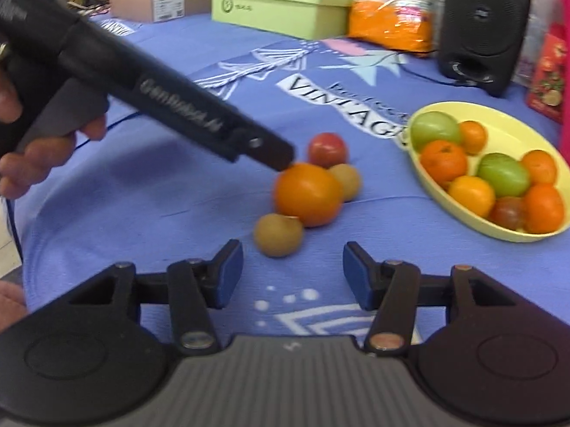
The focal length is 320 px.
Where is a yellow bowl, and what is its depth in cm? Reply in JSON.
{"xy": [510, 136], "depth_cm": 29.3}
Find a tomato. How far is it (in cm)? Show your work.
Pixel: (327, 150)
Edge pixels: (307, 150), (347, 150)
Span in pixels = 347 - 307 = 40 px
Real span ≈ 3.0 cm
Depth = focal length · real span / span in pixels = 320 · 3.0 / 40 = 24.0 cm
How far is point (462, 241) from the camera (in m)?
0.192
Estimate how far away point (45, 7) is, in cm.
8.4
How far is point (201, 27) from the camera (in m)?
0.570
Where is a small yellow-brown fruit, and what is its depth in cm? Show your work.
Pixel: (279, 234)
Edge pixels: (254, 231), (301, 241)
Span in pixels = √((301 - 254)² + (241 - 231)²) = 48 px
Real span ≈ 2.7 cm
Depth = focal length · real span / span in pixels = 320 · 2.7 / 48 = 18.0 cm
